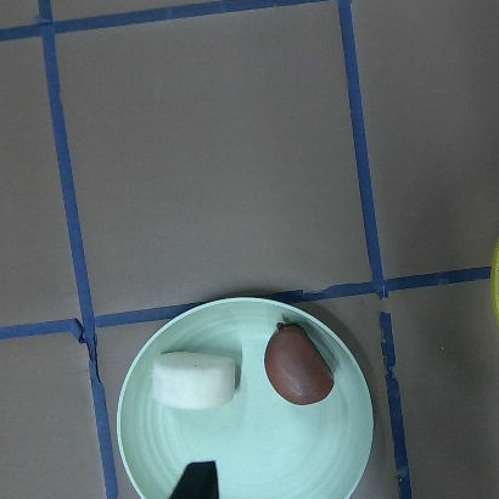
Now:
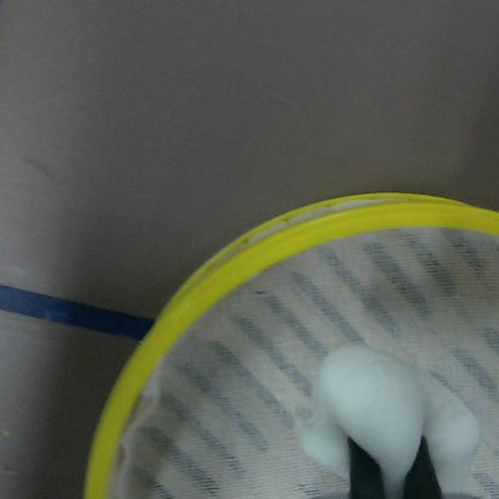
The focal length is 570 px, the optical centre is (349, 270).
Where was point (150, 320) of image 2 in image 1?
[488, 267]
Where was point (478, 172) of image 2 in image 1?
out of view
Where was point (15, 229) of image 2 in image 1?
[410, 246]
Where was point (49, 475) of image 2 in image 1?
[463, 368]
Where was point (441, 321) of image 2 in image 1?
out of view
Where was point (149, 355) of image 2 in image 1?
out of view
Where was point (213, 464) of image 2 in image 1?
out of view
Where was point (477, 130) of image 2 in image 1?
out of view
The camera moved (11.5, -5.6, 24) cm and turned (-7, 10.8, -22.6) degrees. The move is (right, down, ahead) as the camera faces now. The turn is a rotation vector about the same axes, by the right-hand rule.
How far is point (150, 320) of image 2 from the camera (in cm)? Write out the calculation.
Same point in image 1: (488, 267)
Lens distortion: small
Corrected for the turn = (488, 267) rotated by (7, -10.8, 22.6) degrees = (385, 232)
Parallax in x = 385 − 150 = 235 px
Pixels from centre = 385 − 349 = 36 px
Depth = (focal length × move right − pixels from centre × move ahead) ÷ parallax = (570 × 11.5 − 36 × 24) ÷ 235 = (6555 − 864) ÷ 235 = 5691 ÷ 235 = 24.2 cm
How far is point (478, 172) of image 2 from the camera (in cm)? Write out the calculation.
Same point in image 1: out of view, so can't triangulate
Estimated depth ≈ 25.2 cm
